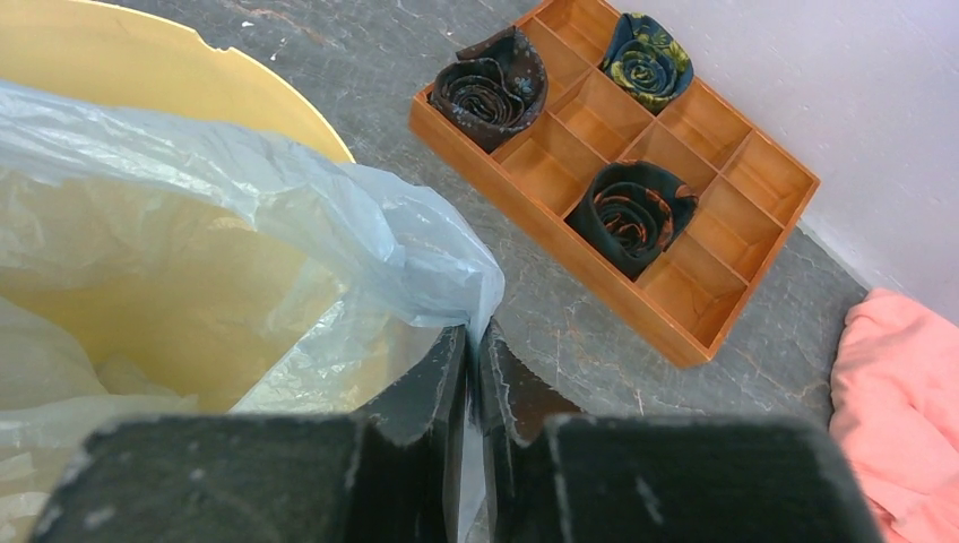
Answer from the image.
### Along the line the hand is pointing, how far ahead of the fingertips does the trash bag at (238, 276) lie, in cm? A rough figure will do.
About 6 centimeters.

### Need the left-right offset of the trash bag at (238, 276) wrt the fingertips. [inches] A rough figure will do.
Left 4 inches.

